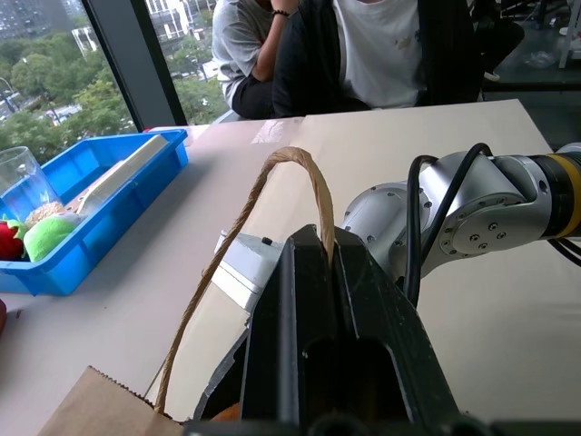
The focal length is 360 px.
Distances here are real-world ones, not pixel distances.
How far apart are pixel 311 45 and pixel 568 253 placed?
0.75m

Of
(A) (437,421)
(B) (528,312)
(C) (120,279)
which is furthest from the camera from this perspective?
(C) (120,279)

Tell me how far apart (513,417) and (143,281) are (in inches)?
14.20

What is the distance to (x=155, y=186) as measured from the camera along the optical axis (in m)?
0.55

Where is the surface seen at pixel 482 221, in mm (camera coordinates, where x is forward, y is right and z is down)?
(202, 109, 1)

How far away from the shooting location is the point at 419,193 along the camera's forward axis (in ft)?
0.72

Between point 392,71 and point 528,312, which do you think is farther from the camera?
point 392,71

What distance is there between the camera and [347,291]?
0.07 m

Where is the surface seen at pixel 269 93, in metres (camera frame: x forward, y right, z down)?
(1.115, -0.063, -0.394)

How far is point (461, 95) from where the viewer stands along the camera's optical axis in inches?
35.09

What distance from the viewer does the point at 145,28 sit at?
42.19 inches

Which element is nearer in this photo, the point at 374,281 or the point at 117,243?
the point at 374,281

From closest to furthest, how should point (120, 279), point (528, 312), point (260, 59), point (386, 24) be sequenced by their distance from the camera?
point (528, 312) → point (120, 279) → point (386, 24) → point (260, 59)

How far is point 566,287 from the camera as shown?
0.29 m

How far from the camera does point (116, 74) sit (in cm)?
118.9

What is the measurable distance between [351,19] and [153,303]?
0.77 meters

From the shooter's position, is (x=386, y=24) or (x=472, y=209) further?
(x=386, y=24)

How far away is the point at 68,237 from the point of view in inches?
15.79

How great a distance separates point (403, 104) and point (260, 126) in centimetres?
39.4

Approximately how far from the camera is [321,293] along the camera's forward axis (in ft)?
0.22

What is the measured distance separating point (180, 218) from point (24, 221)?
8.21 inches

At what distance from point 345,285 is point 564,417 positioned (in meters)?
0.25

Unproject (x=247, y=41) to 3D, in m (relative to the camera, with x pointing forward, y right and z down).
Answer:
(1.098, -0.129, -0.549)
